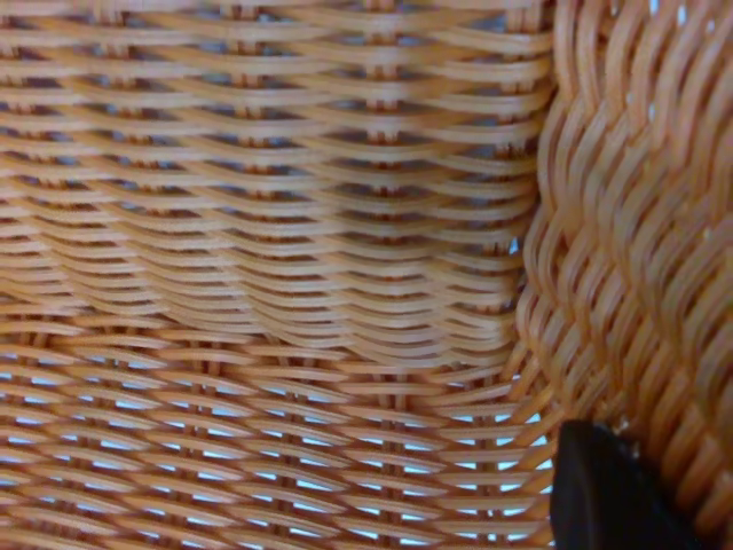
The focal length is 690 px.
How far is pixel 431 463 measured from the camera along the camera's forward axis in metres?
0.171

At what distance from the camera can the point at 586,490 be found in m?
0.099

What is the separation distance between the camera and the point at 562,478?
0.115 m

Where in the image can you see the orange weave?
(288,229)

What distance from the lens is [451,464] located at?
171mm

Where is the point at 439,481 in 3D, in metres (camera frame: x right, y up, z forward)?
(0.019, -0.049, 0.170)

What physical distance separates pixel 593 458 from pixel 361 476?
0.248ft

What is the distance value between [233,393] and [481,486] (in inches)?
2.65

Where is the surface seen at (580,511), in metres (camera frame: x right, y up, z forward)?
(0.030, -0.032, 0.097)

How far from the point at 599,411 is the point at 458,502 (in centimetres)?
5.6

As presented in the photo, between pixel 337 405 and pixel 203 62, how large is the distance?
8.9 cm

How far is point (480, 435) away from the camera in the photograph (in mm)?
172

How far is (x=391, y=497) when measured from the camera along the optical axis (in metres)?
0.169

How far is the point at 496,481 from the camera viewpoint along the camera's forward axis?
168 millimetres

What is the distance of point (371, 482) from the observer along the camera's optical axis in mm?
170
